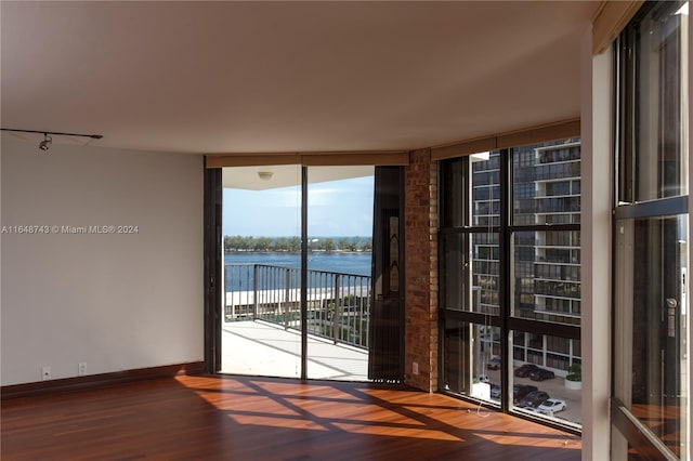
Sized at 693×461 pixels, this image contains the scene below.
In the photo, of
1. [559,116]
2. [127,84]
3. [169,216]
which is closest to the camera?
[127,84]

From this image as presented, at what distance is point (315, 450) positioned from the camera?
405cm

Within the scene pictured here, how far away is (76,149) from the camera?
5.58m

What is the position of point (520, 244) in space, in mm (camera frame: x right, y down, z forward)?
(1423, 111, 4824)

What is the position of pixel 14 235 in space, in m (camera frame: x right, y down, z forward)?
(-2.98, 0.04, 5.29)

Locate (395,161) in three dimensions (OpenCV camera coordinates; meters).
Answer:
(0.48, -0.68, 5.79)

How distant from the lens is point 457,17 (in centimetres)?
226

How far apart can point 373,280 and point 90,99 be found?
130 inches

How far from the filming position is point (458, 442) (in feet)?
14.0

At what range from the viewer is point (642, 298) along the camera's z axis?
212cm

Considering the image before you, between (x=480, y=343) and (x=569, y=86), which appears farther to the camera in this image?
(x=480, y=343)

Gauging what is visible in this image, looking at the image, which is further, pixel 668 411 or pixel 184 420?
pixel 184 420

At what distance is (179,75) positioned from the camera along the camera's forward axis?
3.04 m

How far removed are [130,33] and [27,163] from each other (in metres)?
3.57

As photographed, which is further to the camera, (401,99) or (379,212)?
(379,212)

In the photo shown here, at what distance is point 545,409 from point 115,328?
405 centimetres

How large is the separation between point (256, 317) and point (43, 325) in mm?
2014

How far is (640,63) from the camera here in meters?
2.16

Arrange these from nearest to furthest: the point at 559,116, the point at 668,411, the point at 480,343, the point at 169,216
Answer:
the point at 668,411, the point at 559,116, the point at 480,343, the point at 169,216

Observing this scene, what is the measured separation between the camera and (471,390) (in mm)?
5316

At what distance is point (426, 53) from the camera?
270 centimetres

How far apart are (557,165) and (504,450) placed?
7.00 feet

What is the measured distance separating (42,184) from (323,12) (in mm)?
4247
